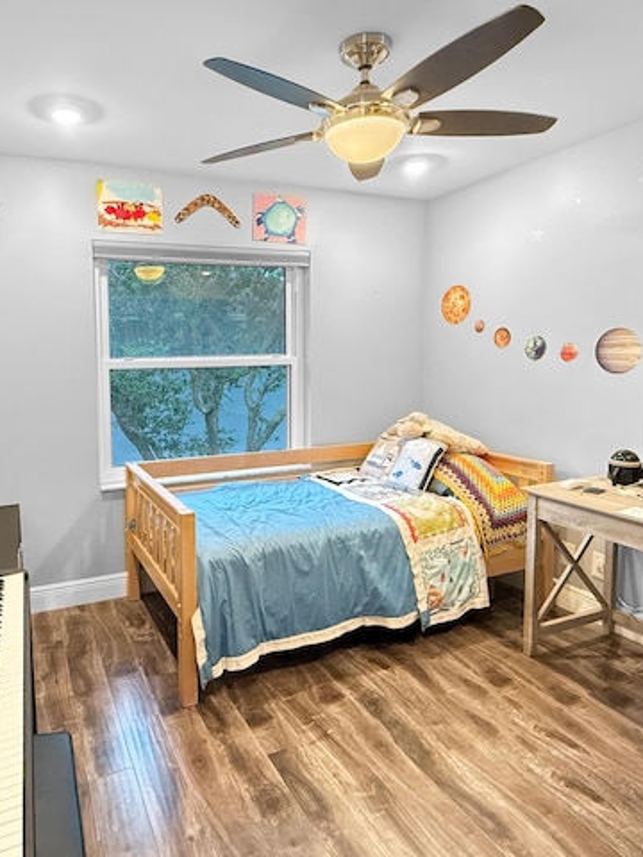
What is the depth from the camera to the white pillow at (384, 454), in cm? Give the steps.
Edge pixels: (395, 435), (369, 478)
True span parallel to the image plane ≈ 30.2 cm
Span in pixels = sqrt((395 - 369)^2 + (478 - 435)^2) = 50 px
Focal length ≈ 640 px
Distance from the camera = focal length * true span / span in pixels = 640 * 30.2 / 50 = 386.6 cm
